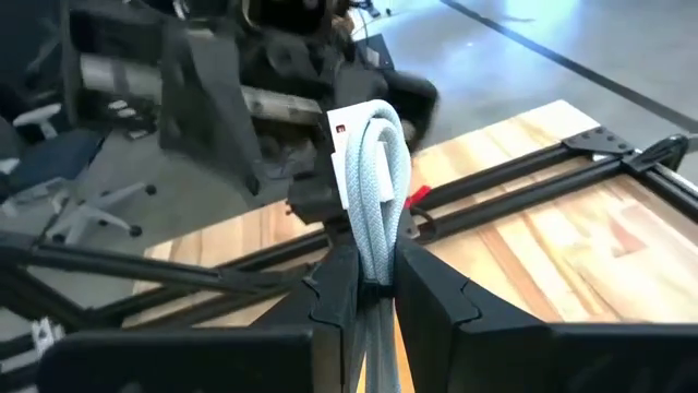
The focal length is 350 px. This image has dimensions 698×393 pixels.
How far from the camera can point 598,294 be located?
356 millimetres

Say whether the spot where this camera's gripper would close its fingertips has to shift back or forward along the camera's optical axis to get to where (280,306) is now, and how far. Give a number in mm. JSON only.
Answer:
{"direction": "back", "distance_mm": 44}

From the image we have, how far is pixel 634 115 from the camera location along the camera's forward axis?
1705 mm

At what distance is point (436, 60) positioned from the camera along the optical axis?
2673 mm

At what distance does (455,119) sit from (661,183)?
174.0 centimetres

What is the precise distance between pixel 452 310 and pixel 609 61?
2639mm

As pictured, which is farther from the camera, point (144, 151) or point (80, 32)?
point (144, 151)

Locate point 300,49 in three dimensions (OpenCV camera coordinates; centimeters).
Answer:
(-2.3, -7.3, 17.4)

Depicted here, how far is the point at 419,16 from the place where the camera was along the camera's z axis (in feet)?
11.160

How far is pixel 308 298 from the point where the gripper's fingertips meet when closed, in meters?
0.046

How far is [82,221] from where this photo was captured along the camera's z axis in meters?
2.094

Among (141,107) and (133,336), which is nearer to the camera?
(133,336)

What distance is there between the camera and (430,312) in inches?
2.84

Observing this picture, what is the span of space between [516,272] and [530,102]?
1927mm

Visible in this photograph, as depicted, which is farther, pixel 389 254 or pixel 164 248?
pixel 164 248

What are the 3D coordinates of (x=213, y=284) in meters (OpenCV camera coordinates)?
(-0.165, 0.107, 0.432)

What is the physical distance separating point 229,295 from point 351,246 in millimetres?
421

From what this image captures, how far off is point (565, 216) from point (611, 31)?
2605mm

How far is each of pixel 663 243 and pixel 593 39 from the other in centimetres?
251.8

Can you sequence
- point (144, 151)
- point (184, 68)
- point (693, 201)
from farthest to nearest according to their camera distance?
point (144, 151)
point (693, 201)
point (184, 68)

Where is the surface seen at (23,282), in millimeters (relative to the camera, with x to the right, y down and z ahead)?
(-358, 94, 387)

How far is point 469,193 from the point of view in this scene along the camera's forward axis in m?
0.486

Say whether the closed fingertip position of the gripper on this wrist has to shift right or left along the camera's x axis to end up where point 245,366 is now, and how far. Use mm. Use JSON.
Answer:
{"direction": "left", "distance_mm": 20}

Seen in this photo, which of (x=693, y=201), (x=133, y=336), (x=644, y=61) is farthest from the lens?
(x=644, y=61)

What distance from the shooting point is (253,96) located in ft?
0.543

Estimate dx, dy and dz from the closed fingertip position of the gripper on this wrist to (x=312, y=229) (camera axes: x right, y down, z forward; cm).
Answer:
(-6.2, 2.9, 41.4)

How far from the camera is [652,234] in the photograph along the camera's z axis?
1.259 ft
